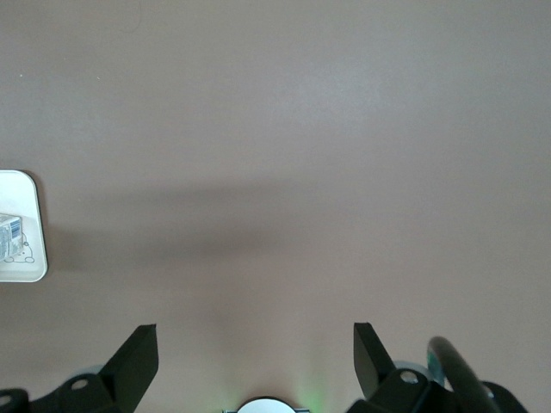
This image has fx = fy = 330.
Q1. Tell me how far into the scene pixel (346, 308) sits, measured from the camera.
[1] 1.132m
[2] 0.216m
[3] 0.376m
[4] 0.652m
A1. [4]

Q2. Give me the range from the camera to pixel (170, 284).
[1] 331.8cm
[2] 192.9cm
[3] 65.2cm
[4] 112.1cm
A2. [3]

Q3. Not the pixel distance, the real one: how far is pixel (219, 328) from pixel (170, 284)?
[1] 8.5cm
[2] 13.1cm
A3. [2]

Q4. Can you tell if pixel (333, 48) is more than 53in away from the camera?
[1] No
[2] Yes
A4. [1]

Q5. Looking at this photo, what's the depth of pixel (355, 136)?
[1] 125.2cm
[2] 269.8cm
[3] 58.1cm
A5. [3]

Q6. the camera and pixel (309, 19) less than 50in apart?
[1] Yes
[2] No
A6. [1]

